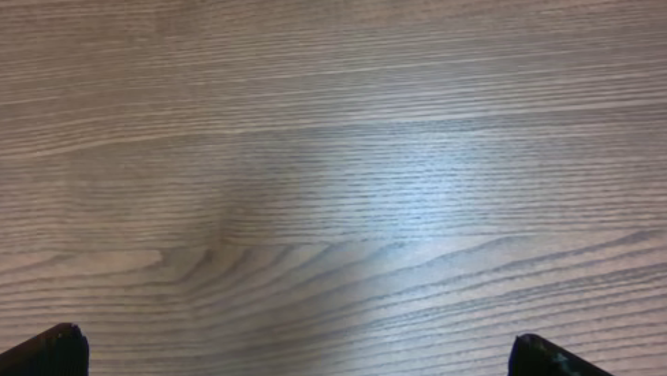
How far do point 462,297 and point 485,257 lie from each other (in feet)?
0.113

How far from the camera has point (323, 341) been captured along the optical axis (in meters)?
0.333

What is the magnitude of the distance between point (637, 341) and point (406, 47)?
27.7 cm

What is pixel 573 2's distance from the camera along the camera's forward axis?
0.359 m

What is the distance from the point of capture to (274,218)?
34.0cm

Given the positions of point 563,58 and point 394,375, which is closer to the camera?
point 394,375

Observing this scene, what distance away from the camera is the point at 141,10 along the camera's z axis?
0.353m

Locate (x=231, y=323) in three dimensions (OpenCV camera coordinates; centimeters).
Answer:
(-7.8, 10.3, 33.3)

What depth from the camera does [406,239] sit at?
34.1cm

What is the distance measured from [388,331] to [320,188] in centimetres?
11.9

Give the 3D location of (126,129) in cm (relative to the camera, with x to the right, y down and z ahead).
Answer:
(-16.6, -4.7, 34.4)

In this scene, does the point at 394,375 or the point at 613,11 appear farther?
the point at 613,11

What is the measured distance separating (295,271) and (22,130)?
0.822 ft

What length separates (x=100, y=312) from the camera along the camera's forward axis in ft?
1.088

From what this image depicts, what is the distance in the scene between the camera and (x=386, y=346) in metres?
0.334

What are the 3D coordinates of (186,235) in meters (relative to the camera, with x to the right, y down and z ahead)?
(-0.115, 0.037, 0.338)

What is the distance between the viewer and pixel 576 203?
345 mm

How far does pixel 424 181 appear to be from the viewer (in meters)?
0.345

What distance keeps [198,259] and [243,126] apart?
0.358 feet

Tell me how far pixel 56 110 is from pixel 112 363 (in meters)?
0.207
